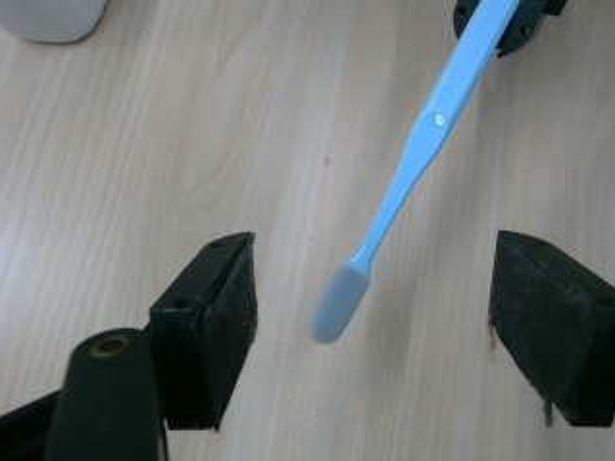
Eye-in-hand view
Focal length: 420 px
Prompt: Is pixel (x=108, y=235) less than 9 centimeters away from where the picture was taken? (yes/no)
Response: no

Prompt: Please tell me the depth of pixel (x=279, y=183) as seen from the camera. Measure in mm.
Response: 207

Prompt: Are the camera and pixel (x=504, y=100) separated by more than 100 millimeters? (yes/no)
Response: yes

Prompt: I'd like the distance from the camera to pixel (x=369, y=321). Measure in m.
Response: 0.181

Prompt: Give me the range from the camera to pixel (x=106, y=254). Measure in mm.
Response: 227

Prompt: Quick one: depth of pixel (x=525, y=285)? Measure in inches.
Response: 3.3

